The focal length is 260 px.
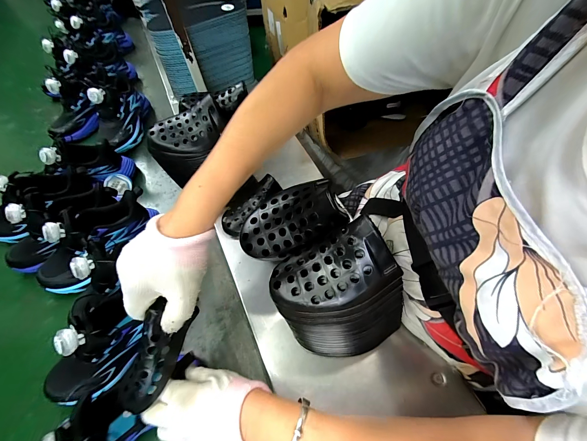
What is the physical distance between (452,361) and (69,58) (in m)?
1.067

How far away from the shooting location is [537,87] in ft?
0.535

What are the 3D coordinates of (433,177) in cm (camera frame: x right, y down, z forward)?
(12.0, -3.7, 22.8)

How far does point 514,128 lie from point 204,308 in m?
0.444

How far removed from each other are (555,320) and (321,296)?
6.85 inches

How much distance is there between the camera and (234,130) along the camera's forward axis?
0.860 feet

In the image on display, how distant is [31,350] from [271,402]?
43.9 centimetres

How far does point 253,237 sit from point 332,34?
0.236 m

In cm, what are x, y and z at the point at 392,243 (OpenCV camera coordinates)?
(13.3, 3.1, 35.5)

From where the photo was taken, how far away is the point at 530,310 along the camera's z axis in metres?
0.170

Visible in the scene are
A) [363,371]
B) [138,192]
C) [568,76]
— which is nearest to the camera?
[568,76]

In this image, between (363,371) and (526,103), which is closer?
(526,103)

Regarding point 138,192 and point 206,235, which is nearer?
point 206,235

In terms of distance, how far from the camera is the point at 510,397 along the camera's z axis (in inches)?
7.65

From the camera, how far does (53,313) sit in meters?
0.447

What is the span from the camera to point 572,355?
0.153 metres

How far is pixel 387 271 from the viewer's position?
271mm

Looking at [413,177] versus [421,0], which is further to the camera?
[413,177]

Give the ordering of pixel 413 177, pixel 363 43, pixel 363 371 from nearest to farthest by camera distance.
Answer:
pixel 363 43
pixel 413 177
pixel 363 371

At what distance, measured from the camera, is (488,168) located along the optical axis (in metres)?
0.180

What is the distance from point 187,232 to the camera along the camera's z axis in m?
0.240

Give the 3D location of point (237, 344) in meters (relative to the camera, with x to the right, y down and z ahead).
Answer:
(-0.087, 0.191, 0.410)

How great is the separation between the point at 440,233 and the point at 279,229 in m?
0.169
